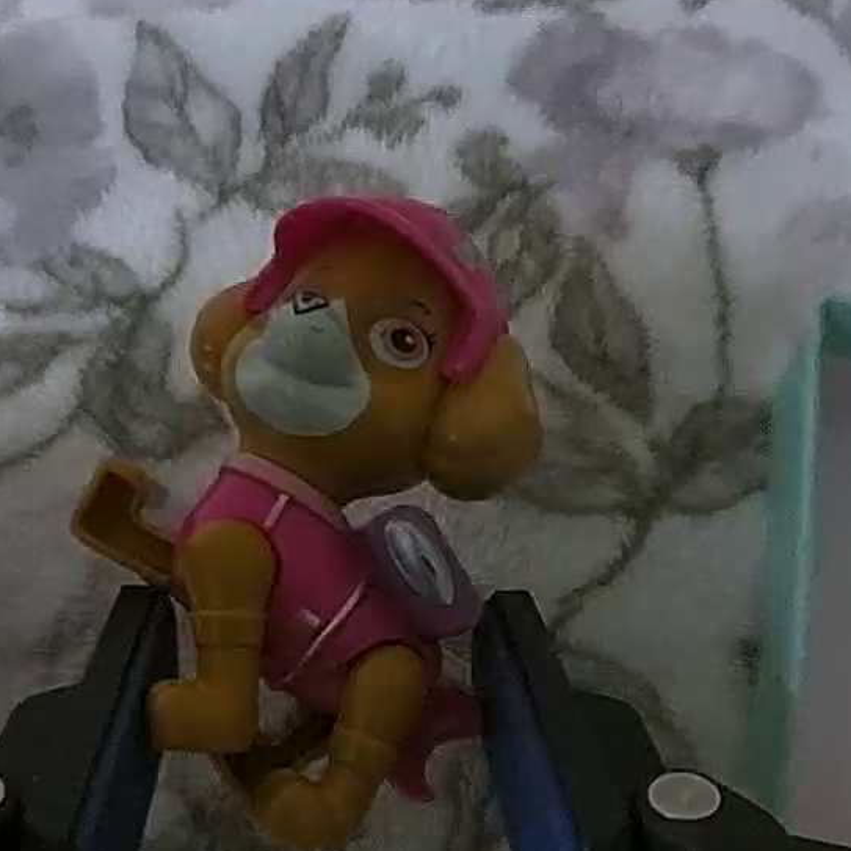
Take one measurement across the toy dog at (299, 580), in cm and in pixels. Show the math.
Real size ≈ 6.5 cm
Edge pixels: (192, 751), (491, 277)
Apparent size = √((491 - 192)² + (751 - 277)²) = 560 px
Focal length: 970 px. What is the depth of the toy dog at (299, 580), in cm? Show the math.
Depth = focal length · real size / apparent size = 970 · 6.5 / 560 = 11.3 cm
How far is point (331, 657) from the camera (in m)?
0.106
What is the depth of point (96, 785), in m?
0.081
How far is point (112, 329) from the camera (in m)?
0.191
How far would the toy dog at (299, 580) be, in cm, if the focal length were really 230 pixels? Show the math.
Depth = focal length · real size / apparent size = 230 · 6.5 / 560 = 2.7 cm
